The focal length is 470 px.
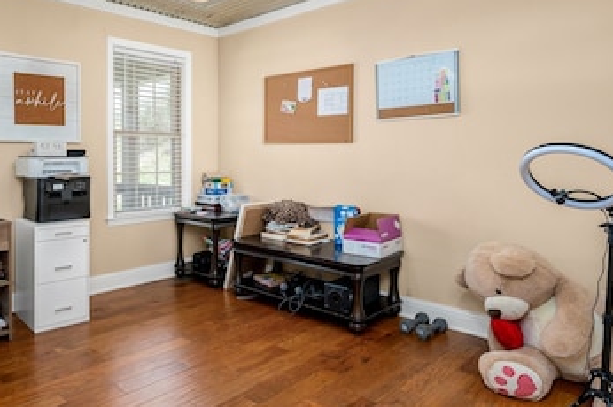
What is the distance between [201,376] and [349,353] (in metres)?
0.96

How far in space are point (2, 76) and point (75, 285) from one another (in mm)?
1714

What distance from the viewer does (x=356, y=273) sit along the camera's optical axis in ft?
11.1

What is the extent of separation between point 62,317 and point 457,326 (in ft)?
9.21

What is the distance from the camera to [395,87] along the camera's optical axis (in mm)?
3734

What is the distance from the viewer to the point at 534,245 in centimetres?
327

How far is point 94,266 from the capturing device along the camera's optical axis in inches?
158

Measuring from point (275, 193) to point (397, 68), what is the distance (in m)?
1.65

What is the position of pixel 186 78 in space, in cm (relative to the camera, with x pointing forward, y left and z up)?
(466, 126, 131)

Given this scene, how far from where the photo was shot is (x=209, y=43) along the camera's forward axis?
487 centimetres

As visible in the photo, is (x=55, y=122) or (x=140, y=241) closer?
(x=55, y=122)

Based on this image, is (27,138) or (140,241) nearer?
(27,138)

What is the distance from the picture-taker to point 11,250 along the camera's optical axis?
115 inches

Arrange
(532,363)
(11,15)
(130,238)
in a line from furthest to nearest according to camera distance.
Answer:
(130,238), (11,15), (532,363)

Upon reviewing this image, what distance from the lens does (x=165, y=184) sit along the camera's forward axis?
466 centimetres

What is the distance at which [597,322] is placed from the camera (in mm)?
2839

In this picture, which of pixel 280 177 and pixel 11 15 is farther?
pixel 280 177

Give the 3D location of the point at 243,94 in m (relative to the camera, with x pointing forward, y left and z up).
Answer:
(4.76, 0.68, 1.14)

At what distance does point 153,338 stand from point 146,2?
9.64 ft

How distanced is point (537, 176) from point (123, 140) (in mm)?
3327

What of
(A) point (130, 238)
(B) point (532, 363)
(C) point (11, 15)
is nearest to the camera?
(B) point (532, 363)

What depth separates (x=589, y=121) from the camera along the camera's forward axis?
120 inches

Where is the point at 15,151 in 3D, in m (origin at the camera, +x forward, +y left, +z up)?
(3.37, 2.32, 0.41)
